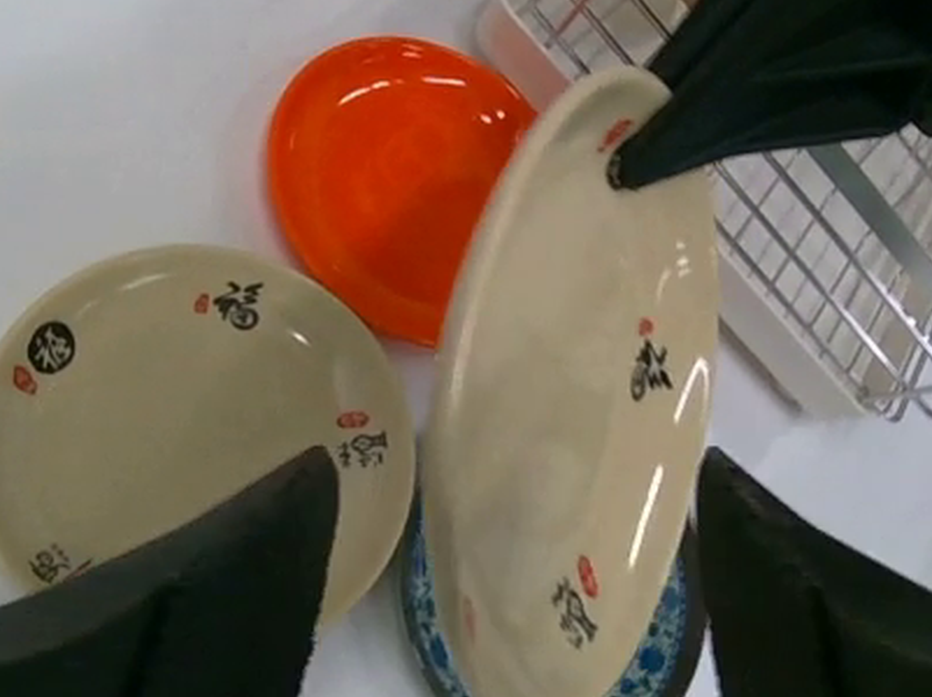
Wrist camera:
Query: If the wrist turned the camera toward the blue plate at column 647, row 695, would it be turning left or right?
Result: right
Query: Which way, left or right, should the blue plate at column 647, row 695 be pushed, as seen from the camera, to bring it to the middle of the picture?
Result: left
